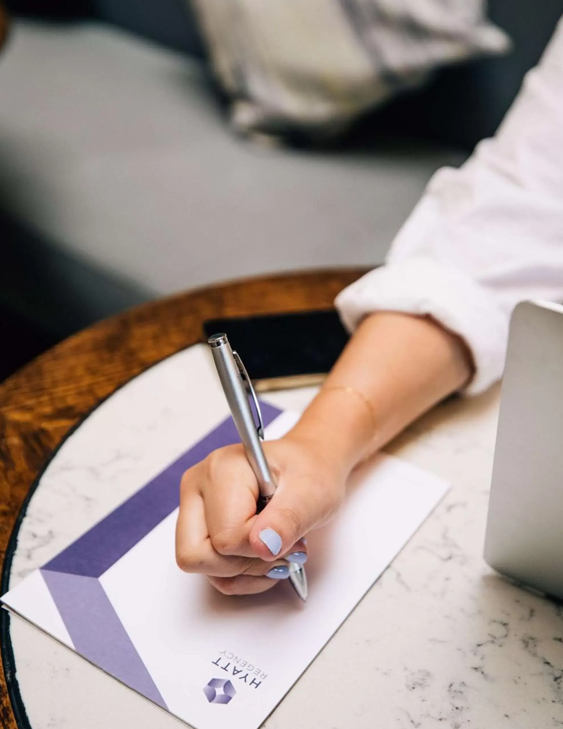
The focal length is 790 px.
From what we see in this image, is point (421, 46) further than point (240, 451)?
Yes

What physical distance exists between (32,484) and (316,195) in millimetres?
676

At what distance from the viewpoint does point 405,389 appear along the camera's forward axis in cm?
51

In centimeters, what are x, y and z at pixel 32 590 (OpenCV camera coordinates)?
(-13, 12, 42)

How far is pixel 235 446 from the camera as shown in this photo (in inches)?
16.9

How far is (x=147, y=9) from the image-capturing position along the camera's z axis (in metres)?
1.46

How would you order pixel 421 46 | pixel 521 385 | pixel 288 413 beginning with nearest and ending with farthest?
pixel 521 385 → pixel 288 413 → pixel 421 46

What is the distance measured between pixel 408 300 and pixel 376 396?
8 cm

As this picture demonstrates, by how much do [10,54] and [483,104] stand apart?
0.89 meters

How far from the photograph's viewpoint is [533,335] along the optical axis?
34 centimetres

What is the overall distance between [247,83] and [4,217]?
39 cm

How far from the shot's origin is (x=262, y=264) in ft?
3.09

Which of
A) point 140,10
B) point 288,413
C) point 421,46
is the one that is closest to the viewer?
point 288,413

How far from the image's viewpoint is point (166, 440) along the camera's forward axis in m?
0.53

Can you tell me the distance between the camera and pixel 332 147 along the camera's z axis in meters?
1.17

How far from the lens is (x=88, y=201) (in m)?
1.06

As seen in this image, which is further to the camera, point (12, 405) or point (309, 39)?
point (309, 39)

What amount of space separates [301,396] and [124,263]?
19.0 inches

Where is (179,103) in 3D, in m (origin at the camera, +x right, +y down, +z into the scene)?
(-0.16, -0.42, 1.28)

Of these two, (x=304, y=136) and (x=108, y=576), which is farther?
(x=304, y=136)

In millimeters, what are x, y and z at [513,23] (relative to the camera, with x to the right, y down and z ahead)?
(295, -433, 1020)

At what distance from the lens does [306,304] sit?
0.65 m

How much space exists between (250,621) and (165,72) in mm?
1181
